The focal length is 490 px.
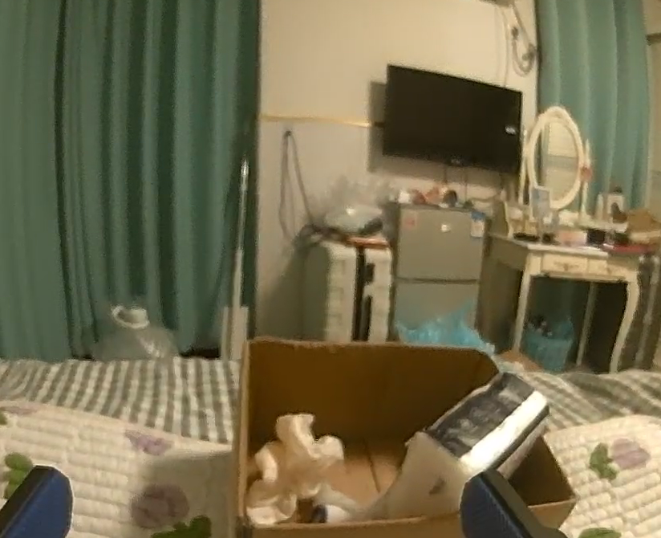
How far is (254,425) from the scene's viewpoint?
411mm

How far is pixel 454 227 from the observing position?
1988 millimetres

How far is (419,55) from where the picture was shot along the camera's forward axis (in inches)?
86.12

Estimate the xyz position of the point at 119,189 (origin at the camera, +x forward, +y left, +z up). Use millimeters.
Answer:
(2070, 931, 381)

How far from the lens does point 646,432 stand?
1.440ft

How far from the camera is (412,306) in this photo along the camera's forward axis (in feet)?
6.508

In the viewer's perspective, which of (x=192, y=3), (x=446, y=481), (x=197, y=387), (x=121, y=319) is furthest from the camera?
(x=192, y=3)

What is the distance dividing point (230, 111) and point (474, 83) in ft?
3.768

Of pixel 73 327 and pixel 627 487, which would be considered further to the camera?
pixel 73 327

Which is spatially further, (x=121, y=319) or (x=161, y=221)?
(x=161, y=221)

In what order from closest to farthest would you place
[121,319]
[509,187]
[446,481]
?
[446,481], [121,319], [509,187]

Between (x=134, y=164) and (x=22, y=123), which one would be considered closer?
(x=22, y=123)

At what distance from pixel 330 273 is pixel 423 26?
1.318m

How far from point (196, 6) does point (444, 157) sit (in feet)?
4.377

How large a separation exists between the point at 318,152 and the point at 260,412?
6.219ft

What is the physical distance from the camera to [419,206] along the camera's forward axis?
1.965 metres

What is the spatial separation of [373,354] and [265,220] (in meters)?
1.850

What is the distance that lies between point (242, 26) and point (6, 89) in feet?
3.628

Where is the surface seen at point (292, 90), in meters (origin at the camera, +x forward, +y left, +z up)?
(2.131, 0.151, 0.808)

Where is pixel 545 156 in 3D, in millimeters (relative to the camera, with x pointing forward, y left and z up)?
(2340, -1113, 595)

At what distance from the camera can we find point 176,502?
34.5 cm

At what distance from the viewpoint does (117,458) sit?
1.197ft

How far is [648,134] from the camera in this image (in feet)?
7.970
